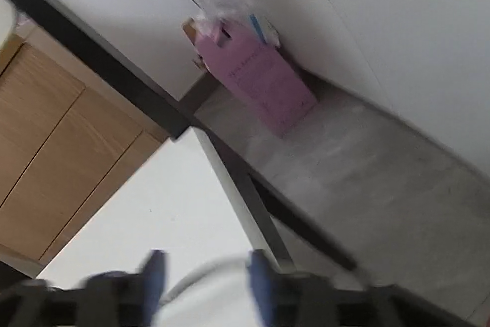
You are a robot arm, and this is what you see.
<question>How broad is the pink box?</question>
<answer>Around 0.132 m</answer>
